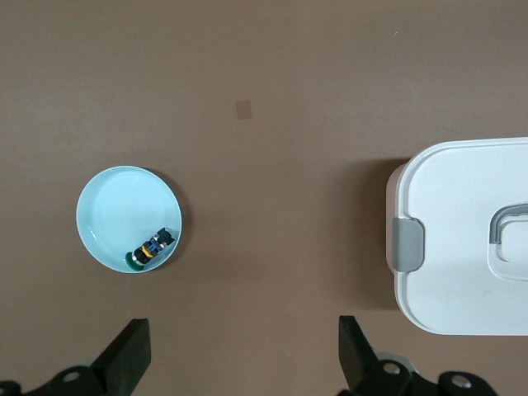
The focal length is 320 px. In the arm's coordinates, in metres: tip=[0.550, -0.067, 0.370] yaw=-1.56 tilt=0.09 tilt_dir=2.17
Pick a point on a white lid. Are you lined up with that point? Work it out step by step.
White lid: at (463, 190)
Spot straight below the gripper: (277, 207)
Error right in the image ≈ 0.221 m
Error up in the image ≈ 0.044 m
Image right, in the arm's axes = (cos(yaw), sin(yaw)) = (cos(-1.56), sin(-1.56)) = (0.011, -1.000)
Image up, in the arm's axes = (-sin(yaw), cos(yaw)) = (1.000, 0.011)
Move = error right × image right + error up × image up = 0.221 × (0.011, -1.000) + 0.044 × (1.000, 0.011) = (0.046, -0.221) m
New position = tip + move = (0.550, -0.067) + (0.046, -0.221) = (0.596, -0.288) m
Distance to move = √(0.046² + (-0.221)²) = 0.226 m
Lined up (within 0.02 m)? 0.226 ≥ 0.02, so no
